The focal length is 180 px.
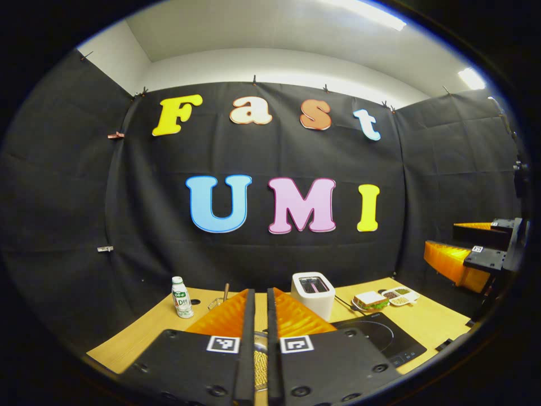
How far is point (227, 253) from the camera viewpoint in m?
0.848

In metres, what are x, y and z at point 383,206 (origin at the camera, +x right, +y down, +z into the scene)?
(0.709, 0.022, 0.972)

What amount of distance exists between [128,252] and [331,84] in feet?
5.954

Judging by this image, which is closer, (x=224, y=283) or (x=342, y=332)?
(x=342, y=332)

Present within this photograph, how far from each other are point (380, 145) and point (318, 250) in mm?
874

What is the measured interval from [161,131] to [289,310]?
1.092 metres

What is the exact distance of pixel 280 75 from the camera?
94.6 cm

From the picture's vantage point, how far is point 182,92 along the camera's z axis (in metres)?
0.840

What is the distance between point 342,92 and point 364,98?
0.199 metres

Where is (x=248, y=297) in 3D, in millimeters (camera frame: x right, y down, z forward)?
(-16, 80, 117)

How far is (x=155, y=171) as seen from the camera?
0.803m

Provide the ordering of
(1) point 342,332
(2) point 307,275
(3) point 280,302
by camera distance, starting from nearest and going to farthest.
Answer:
1. (1) point 342,332
2. (3) point 280,302
3. (2) point 307,275

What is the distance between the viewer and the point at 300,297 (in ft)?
1.601

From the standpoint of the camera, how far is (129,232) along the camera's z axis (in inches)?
29.62

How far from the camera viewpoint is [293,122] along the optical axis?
0.923 metres

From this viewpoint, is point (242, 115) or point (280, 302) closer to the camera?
point (280, 302)

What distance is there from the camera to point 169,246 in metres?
0.797

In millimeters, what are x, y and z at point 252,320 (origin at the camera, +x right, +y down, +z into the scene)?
(-10, 81, 88)

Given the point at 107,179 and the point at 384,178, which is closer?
the point at 107,179

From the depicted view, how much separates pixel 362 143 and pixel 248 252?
997mm

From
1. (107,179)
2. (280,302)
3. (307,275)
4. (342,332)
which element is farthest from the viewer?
(107,179)

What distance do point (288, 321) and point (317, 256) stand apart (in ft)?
2.923

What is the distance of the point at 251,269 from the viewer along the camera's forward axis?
0.861 meters
